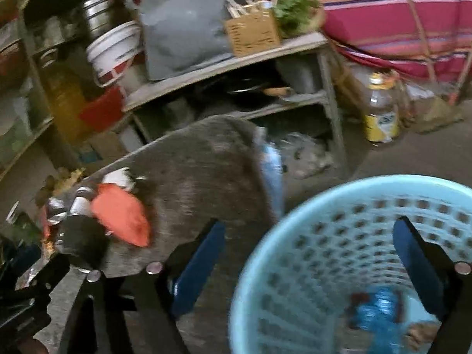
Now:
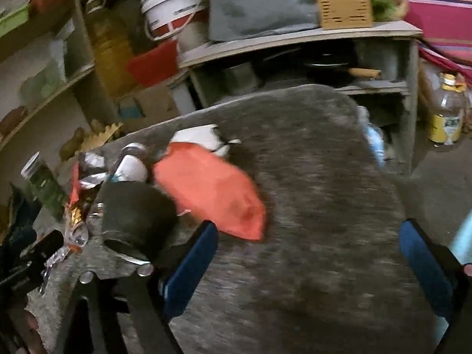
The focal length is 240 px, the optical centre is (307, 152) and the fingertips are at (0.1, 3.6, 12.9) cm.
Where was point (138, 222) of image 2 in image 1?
[83, 242]
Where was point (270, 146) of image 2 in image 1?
[167, 177]
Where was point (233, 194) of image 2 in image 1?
[131, 217]
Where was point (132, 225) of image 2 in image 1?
[80, 243]
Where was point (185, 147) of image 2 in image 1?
[108, 187]
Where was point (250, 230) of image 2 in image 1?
[141, 240]
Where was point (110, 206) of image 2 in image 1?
[67, 233]
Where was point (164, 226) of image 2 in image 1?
[101, 244]
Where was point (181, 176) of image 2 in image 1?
[107, 208]
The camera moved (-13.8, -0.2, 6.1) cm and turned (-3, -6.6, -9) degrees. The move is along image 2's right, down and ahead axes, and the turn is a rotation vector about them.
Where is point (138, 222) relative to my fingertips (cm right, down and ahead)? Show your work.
In image 1: (83, 242)
Lens distortion: too large to triangulate
Depth by eye ≈ 17.1 cm
Right of the camera ≈ -15.5 cm
Down from the camera ≈ 6.4 cm
Offset = (right, down, depth) − fingertips = (-15.5, 6.4, 17.1) − (0.1, 3.6, 12.9) = (-15.6, 2.8, 4.2) cm
Between the fingers? no
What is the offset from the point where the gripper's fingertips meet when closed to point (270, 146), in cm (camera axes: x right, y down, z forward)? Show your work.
In image 1: (167, 177)
Lens distortion: too large to triangulate
Depth by eye ≈ 29.6 cm
Right of the camera = (x − centre x) × depth ÷ focal length = (270 − 307) × 29.6 ÷ 240 = -4.6 cm
Down from the camera = (y − centre y) × depth ÷ focal length = (146 − 152) × 29.6 ÷ 240 = -0.7 cm
Offset = (right, down, depth) − fingertips = (-4.6, -0.7, 29.6) − (0.1, 3.6, 12.9) = (-4.7, -4.3, 16.7) cm
Between the fingers? no
